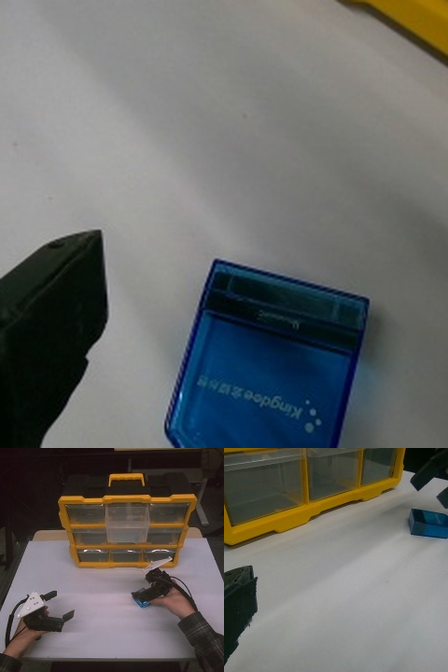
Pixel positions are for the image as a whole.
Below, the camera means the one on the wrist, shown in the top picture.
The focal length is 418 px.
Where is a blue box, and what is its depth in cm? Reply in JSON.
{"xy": [270, 370], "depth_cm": 12.0}
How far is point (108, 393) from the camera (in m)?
0.141
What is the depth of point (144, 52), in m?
0.207
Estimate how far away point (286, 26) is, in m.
0.205
